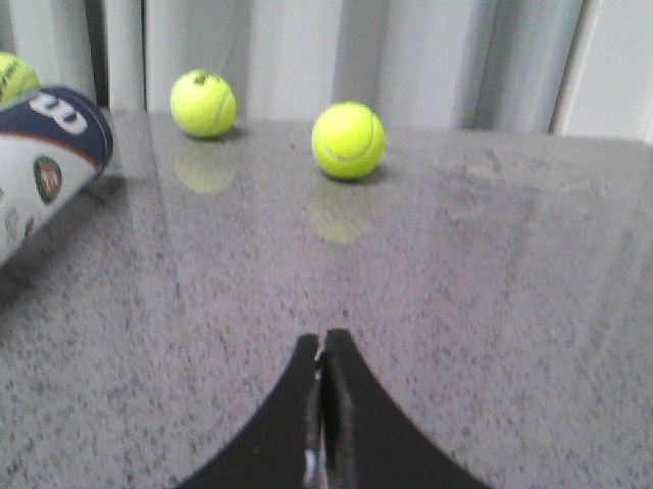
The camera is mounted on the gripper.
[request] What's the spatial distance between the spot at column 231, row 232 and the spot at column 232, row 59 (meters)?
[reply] ~0.351 metres
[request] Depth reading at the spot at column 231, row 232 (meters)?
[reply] ~0.351 metres
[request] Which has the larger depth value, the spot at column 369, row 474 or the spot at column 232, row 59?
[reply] the spot at column 232, row 59
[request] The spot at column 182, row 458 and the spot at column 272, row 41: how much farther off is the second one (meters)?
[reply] ~0.428 metres
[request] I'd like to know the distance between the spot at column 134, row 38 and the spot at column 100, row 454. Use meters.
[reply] ~0.529 metres
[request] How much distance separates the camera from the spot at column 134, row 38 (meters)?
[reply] ~0.592 metres
